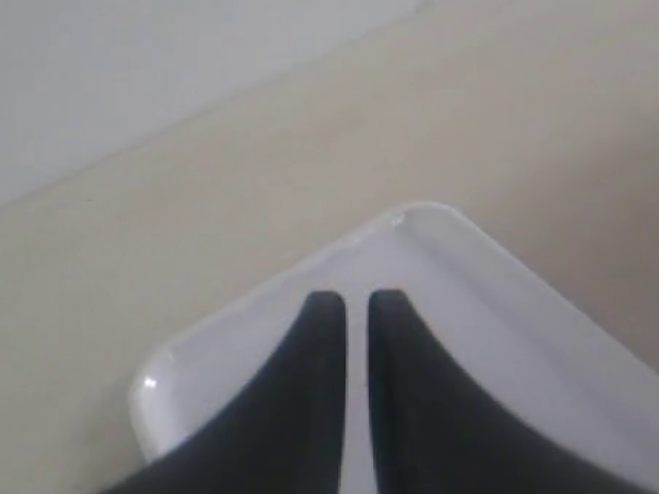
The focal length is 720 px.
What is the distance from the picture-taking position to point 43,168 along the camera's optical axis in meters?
0.529

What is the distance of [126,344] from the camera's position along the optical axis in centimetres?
42.3

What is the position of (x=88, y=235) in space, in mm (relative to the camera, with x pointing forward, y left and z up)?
(508, 167, 9)

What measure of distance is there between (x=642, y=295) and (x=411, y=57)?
289 mm

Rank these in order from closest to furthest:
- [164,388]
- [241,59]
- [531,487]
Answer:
1. [531,487]
2. [164,388]
3. [241,59]

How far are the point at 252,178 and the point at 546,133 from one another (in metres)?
0.202

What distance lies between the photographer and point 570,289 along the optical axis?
0.364 m

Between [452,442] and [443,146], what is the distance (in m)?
0.409

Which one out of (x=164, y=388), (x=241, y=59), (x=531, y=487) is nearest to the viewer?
(x=531, y=487)

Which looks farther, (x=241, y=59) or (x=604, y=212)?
(x=241, y=59)

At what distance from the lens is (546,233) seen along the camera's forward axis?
0.394 meters

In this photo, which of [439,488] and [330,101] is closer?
[439,488]

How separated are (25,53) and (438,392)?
45.8cm

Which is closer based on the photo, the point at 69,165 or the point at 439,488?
the point at 439,488

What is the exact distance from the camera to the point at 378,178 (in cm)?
46.9

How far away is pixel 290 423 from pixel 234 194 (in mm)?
422

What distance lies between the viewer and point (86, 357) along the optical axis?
1.391 feet

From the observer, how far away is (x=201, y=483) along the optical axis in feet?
0.233

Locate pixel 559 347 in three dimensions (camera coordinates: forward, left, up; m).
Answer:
(0.343, -0.109, -0.047)

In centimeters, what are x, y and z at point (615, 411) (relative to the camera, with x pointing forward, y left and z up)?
(31.4, -12.3, -7.0)

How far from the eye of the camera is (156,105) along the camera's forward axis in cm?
53.9

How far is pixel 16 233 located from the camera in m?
0.532
